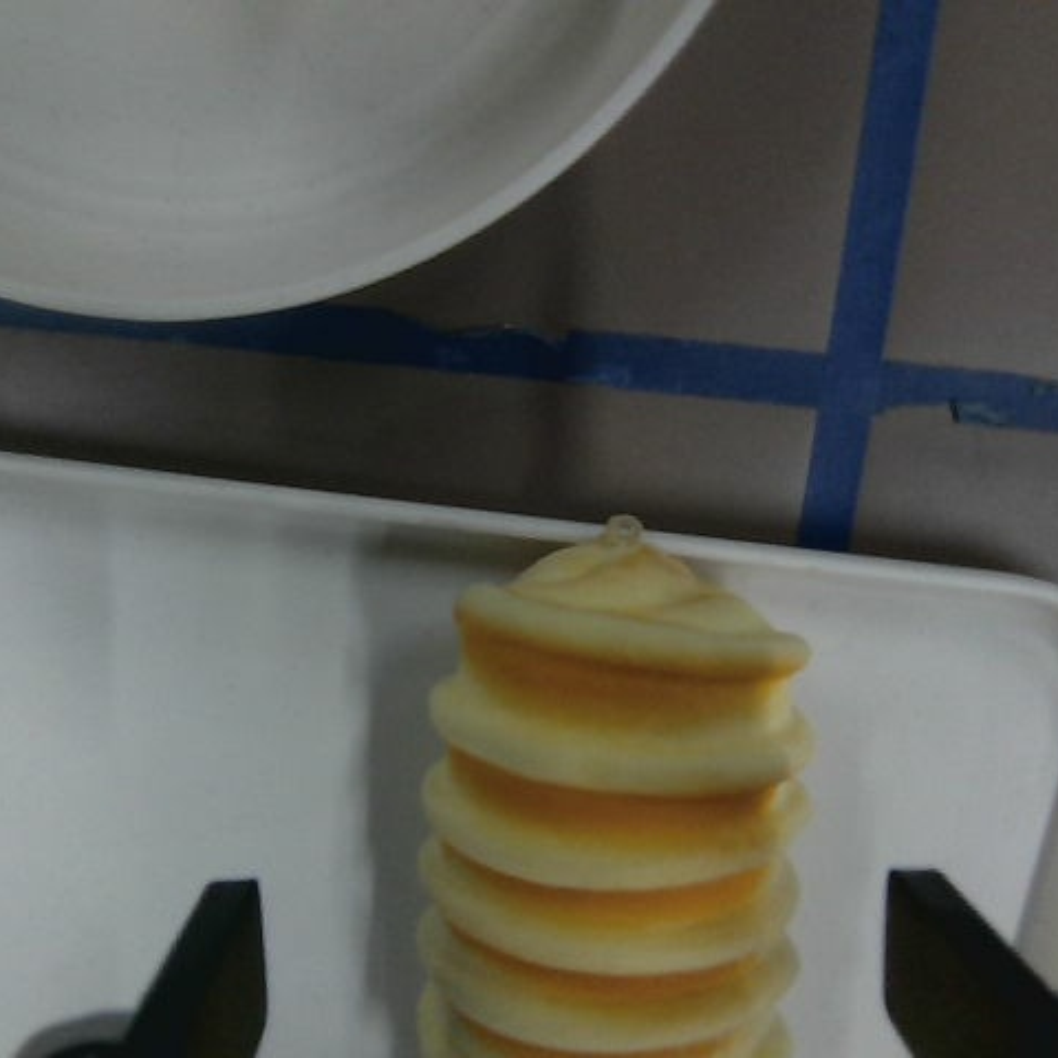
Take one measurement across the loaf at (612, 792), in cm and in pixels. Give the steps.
Physical size ≈ 6.4 cm
Edge pixels: (426, 784), (805, 801)
Apparent size = sqrt((805 - 426)^2 + (801 - 784)^2) = 379 px
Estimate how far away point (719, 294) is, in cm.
18.0
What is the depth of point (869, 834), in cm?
20.0
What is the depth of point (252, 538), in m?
0.19
